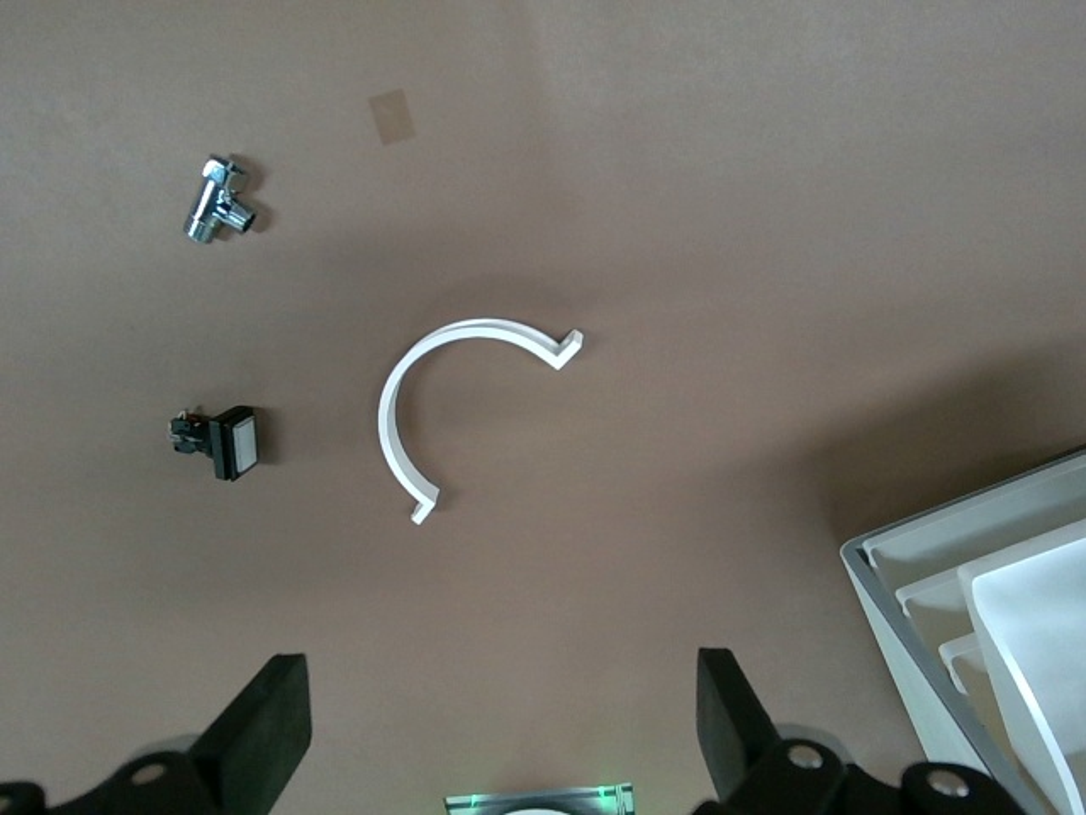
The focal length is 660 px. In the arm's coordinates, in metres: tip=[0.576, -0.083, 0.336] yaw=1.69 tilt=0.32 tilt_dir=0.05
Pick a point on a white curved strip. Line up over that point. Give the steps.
White curved strip: pixel (521, 335)
Where the gripper would land: (543, 312)
Offset right in the picture ≈ -0.015 m
Offset up in the picture ≈ -0.011 m
Picture right, in the arm's axes = (cos(yaw), sin(yaw)) = (cos(1.69), sin(1.69)) = (-0.119, 0.993)
Picture up, in the arm's axes = (-sin(yaw), cos(yaw)) = (-0.993, -0.119)
Move = offset right × picture right + offset up × picture up = -0.015 × (-0.119, 0.993) + (-0.011) × (-0.993, -0.119) = (0.013, -0.014) m
New position = tip + move = (0.576, -0.083) + (0.013, -0.014) = (0.589, -0.097) m
Distance to move = √(0.013² + (-0.014)²) = 0.019 m
Already lined up (within 0.02 m)? 0.019 < 0.02, so yes
